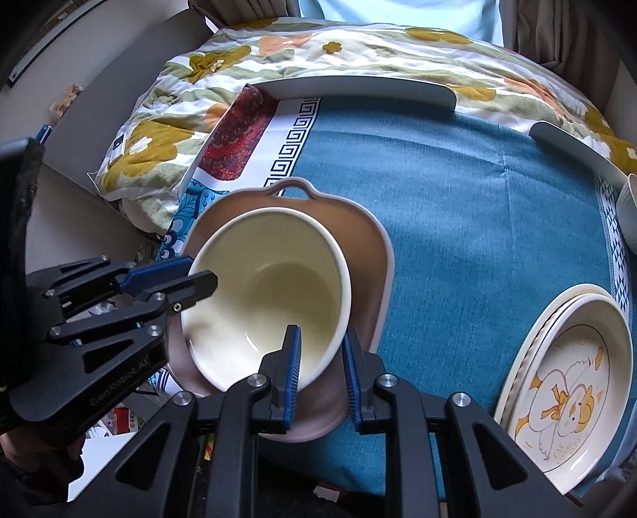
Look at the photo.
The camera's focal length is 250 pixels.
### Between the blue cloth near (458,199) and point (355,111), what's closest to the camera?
blue cloth near (458,199)

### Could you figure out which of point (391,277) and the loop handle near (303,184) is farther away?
loop handle near (303,184)

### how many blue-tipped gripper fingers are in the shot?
two fingers

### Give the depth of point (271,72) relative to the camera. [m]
0.601

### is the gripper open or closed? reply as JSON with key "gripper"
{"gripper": "open"}

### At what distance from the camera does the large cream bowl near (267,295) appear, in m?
0.164

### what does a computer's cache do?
It keeps frequently used data in fast storage so it can be fetched quickly.

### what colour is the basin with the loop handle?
The basin is a pinkish tan.

